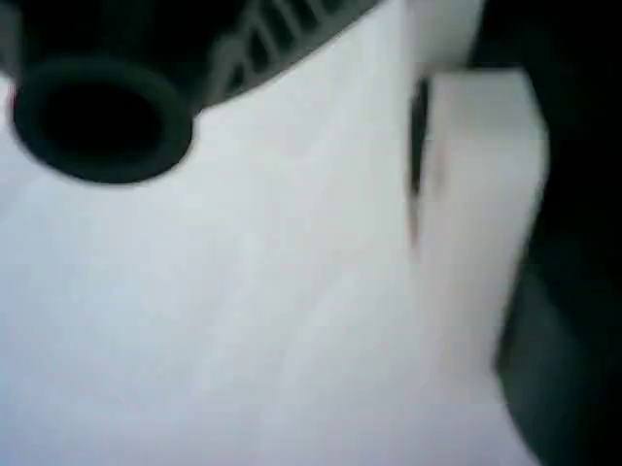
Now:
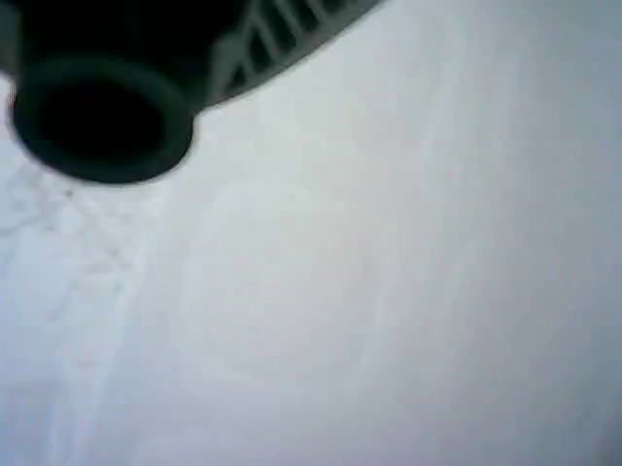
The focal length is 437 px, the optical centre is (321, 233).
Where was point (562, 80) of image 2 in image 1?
out of view
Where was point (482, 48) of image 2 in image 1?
out of view
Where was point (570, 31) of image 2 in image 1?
out of view
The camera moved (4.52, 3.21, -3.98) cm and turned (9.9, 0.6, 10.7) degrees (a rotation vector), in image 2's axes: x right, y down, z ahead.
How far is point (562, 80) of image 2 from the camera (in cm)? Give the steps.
In image 1: out of view, so can't triangulate
Estimated depth ≈ 27.5 cm
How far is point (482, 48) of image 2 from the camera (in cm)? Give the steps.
In image 1: out of view, so can't triangulate
Estimated depth ≈ 27.0 cm
